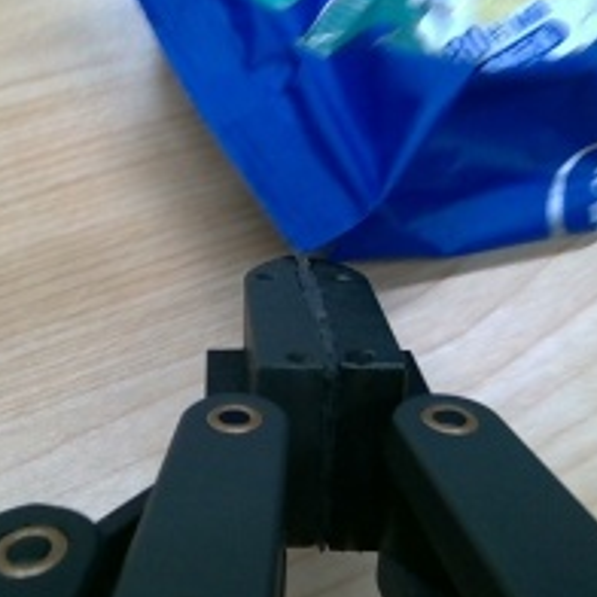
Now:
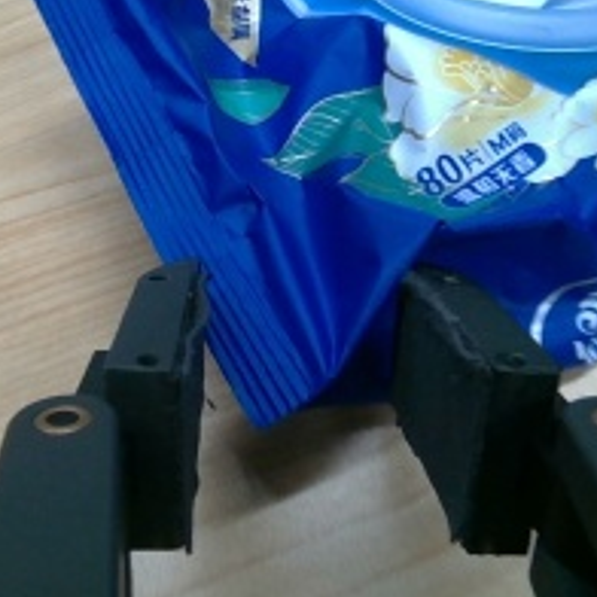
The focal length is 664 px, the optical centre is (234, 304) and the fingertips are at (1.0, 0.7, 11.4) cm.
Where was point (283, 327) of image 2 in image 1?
[325, 167]
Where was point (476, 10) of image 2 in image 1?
out of view
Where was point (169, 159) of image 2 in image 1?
[207, 20]
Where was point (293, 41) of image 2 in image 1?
out of view
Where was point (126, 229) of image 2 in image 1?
[151, 109]
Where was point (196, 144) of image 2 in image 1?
[234, 8]
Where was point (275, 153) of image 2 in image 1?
[304, 33]
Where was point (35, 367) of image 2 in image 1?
[61, 230]
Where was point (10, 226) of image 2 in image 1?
[31, 105]
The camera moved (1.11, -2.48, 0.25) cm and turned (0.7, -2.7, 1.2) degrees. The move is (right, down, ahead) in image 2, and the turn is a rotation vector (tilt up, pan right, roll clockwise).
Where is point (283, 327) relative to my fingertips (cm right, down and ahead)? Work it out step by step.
In image 1: (325, 167)
Lens distortion: small
Corrected for the turn = (325, 167) rotated by (-0.7, 2.7, -1.2) degrees = (354, 172)
Parallax in y = 172 - 327 = -155 px
Pixels from centre = 172 - 304 = -132 px
Depth = (focal length · move down - pixels from centre · move ahead) / parallax = (664 · (-2.48) - (-132) · 0.25) / (-155) = (-1646.72 - (-33)) / (-155) = -1613.72 / (-155) = 10.4 cm
Right of the camera = (x - centre x) · depth / focal length = (283 - 234) · 10.4 / 664 = 0.8 cm
Down from the camera = (y - centre y) · depth / focal length = (327 - 304) · 10.4 / 664 = 0.4 cm
From the fingertips = (right, down, depth) - fingertips = (0.8, 0.4, 10.4) - (1.0, 0.7, 11.4) = (-0.2, -0.3, -1.0) cm
Would the fingertips close on that exact spot? yes
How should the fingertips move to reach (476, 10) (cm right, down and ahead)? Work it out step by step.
In image 1: out of view, so can't triangulate
Estimated depth ≈ 12.0 cm
Right of the camera = (x - centre x) · depth / focal length = (476 - 234) · 12.0 / 664 = 4.4 cm
Down from the camera = (y - centre y) · depth / focal length = (10 - 304) · 12.0 / 664 = -5.3 cm
From the fingertips = (right, down, depth) - fingertips = (4.4, -5.3, 12.0) - (1.0, 0.7, 11.4) = (3.4, -6.0, 0.6) cm
Would the fingertips close on that exact spot? no
